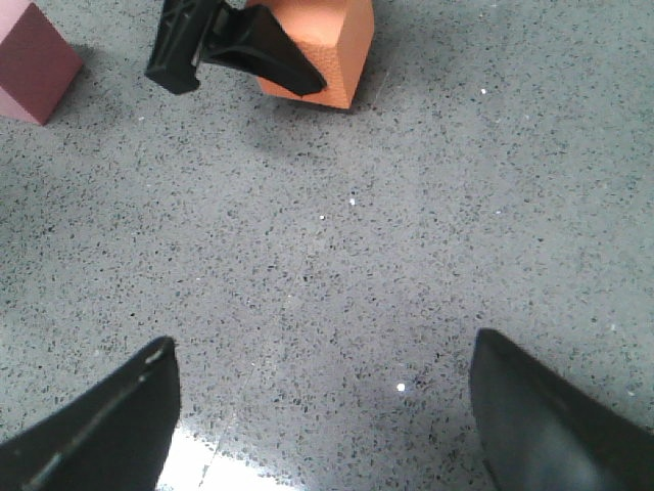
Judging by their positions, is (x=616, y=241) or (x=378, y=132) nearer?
(x=616, y=241)

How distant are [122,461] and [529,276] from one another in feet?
0.769

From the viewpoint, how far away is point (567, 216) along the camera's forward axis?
281 mm

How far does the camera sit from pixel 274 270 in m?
0.293

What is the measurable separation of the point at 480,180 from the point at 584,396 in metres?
0.225

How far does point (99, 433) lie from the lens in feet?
0.256

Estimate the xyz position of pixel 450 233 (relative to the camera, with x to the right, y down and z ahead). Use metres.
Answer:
(0.072, 0.000, 0.287)

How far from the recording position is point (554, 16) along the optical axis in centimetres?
33.8

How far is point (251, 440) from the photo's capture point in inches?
10.12

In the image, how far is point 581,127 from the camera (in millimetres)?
302

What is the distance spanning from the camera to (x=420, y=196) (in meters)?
0.299

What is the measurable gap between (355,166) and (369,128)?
29mm

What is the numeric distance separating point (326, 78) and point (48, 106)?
209mm

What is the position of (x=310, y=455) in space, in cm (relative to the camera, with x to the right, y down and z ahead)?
(-0.7, 11.0, 25.0)

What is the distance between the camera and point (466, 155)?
305 mm

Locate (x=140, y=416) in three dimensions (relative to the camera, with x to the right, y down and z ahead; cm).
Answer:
(-3.4, 3.4, 9.3)

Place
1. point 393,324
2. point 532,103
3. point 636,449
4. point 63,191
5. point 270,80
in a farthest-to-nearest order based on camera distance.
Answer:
point 63,191
point 532,103
point 270,80
point 393,324
point 636,449

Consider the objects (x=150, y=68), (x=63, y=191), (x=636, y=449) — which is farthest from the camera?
(x=63, y=191)

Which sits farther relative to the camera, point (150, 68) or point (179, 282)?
point (179, 282)

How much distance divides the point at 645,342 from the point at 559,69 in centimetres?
17.3

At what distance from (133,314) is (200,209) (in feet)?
0.244

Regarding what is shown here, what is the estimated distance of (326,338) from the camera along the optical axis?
27.2 centimetres

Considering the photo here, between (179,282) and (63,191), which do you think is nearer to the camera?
(179,282)
